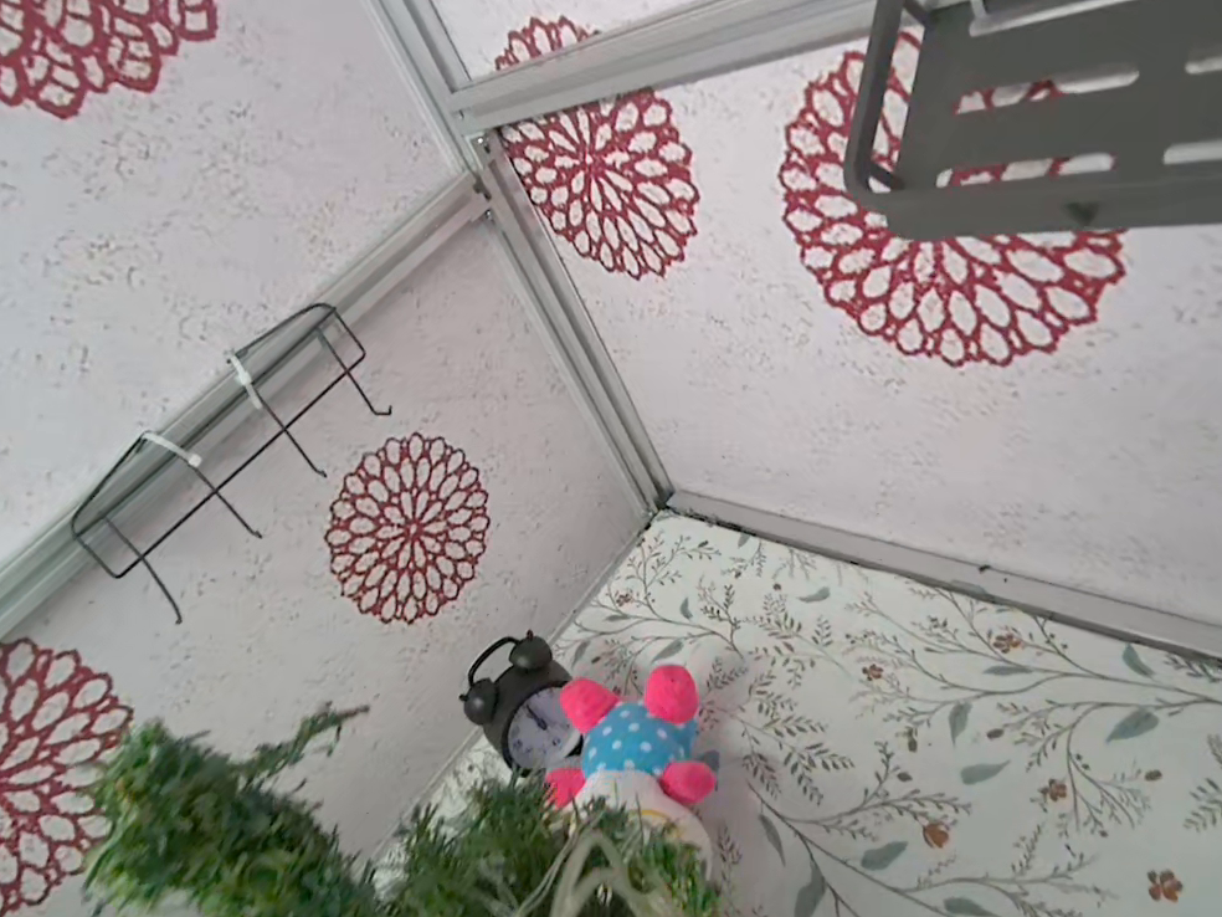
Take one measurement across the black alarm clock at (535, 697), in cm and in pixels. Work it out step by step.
Real span ≈ 8.3 cm
Edge pixels: (489, 740), (566, 670)
Span in pixels = √((566 - 489)² + (740 - 670)²) = 104 px
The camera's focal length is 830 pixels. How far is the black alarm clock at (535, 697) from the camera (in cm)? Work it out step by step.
Distance from the camera = focal length · real span / span in pixels = 830 · 8.3 / 104 = 66.2 cm
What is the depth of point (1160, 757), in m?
0.498
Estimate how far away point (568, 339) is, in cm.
83.2
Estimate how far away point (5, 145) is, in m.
0.546
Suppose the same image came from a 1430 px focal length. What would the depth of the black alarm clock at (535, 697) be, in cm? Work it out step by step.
Distance from the camera = focal length · real span / span in pixels = 1430 · 8.3 / 104 = 114.1 cm
